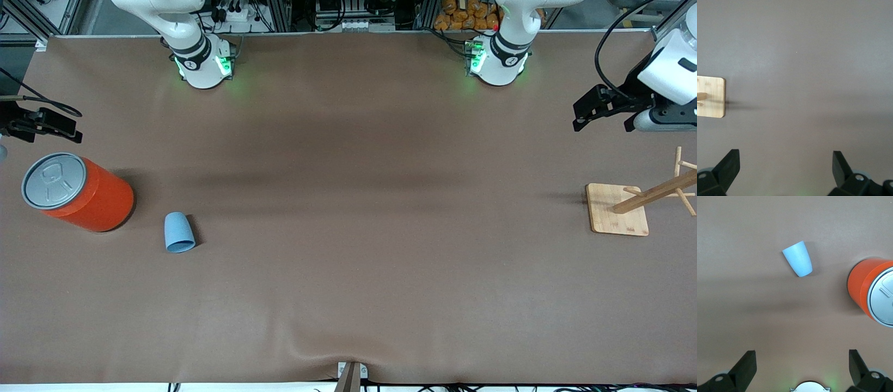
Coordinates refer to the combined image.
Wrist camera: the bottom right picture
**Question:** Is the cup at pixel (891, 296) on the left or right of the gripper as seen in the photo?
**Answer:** Right

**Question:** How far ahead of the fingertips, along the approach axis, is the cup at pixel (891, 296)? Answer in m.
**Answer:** Approximately 0.232 meters

